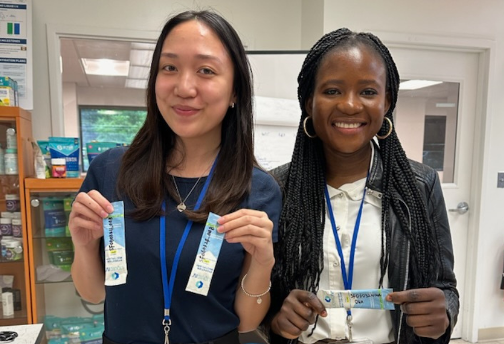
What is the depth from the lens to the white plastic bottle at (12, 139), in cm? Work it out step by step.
Edges: (11, 127), (11, 149)
Actual size across the view ≈ 12.3 cm
Apparent size = 149 - 127 = 22 px
Focal length ≈ 350 px
Depth = focal length · actual size / apparent size = 350 · 12.3 / 22 = 195.7 cm
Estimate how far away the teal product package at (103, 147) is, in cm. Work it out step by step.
Edges: (89, 163), (123, 144)
Actual size across the view ≈ 23.8 cm
Apparent size = √((123 - 89)² + (163 - 144)²) = 39 px
Depth = focal length · actual size / apparent size = 350 · 23.8 / 39 = 213.6 cm
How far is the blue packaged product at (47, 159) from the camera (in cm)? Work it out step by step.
Edges: (41, 140), (51, 177)
Actual size across the view ≈ 22.9 cm
Apparent size = √((51 - 41)² + (177 - 140)²) = 38 px
Depth = focal length · actual size / apparent size = 350 · 22.9 / 38 = 210.9 cm
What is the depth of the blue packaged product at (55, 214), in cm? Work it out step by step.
Edges: (53, 197), (56, 236)
Actual size across the view ≈ 24.8 cm
Apparent size = √((56 - 53)² + (236 - 197)²) = 39 px
Depth = focal length · actual size / apparent size = 350 · 24.8 / 39 = 222.6 cm
